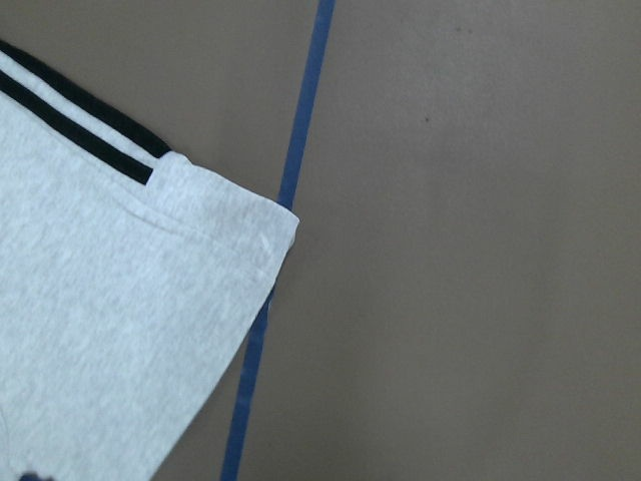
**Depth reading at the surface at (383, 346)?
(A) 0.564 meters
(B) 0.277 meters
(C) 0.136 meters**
(B) 0.277 meters

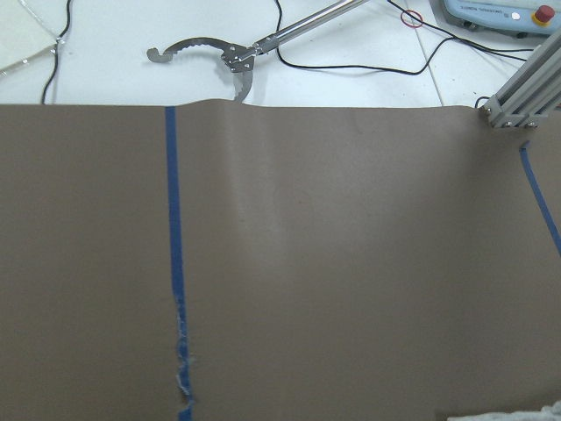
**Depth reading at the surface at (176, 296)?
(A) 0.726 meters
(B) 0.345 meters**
(B) 0.345 meters

